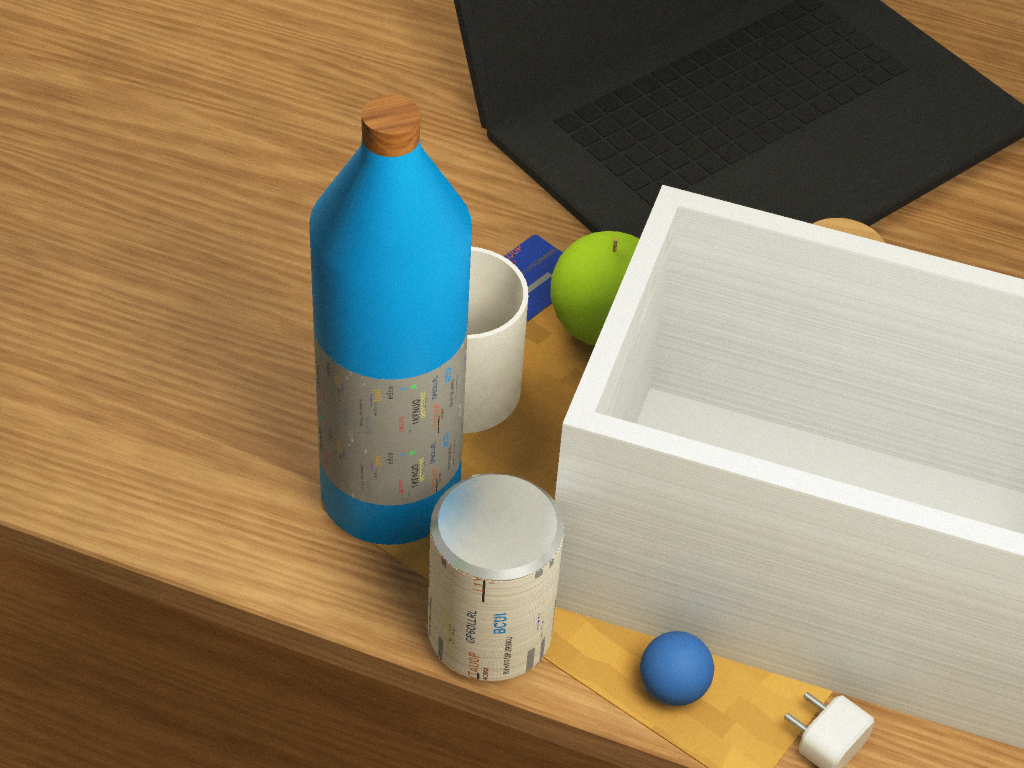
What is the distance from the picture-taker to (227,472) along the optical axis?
1.237 meters

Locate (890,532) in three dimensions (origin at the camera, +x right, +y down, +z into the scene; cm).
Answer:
(19.9, 7.8, 103.0)

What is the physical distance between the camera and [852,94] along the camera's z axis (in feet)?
4.871

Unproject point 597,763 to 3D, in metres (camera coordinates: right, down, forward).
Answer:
(0.082, 0.362, 1.865)

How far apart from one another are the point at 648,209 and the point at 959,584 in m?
0.443

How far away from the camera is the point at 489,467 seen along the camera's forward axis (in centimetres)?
124.8

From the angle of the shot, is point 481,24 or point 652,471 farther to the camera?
point 481,24

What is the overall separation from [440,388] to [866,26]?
1.992 feet

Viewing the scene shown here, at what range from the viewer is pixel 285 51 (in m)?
1.508

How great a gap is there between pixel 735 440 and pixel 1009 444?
0.565 feet

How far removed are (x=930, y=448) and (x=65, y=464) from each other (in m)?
0.550

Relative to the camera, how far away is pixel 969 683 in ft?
3.616

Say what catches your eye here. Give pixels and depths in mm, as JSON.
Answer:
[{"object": "charger", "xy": [833, 732], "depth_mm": 1101}, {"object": "ball", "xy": [677, 668], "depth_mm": 1109}]

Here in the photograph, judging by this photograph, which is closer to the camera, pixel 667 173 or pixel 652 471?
pixel 652 471

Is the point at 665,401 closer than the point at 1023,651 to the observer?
No

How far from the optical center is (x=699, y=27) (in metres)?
1.530

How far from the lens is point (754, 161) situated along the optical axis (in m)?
1.432

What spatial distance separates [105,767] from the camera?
183.8 centimetres
